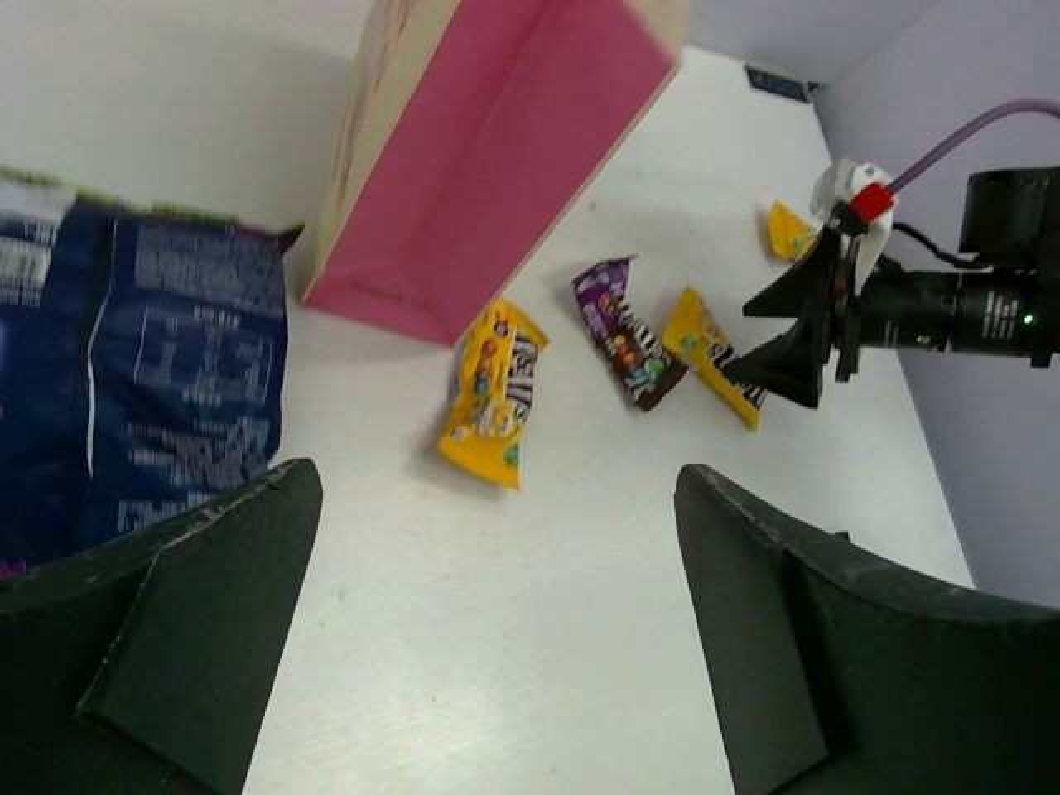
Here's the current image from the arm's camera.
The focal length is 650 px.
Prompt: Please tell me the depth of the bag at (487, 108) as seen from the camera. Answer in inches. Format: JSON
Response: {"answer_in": 10.3}

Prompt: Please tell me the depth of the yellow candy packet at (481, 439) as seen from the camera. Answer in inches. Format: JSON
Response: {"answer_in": 16.3}

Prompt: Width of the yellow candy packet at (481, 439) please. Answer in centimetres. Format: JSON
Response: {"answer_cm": 4.9}

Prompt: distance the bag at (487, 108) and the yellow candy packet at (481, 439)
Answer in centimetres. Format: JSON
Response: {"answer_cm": 20.9}

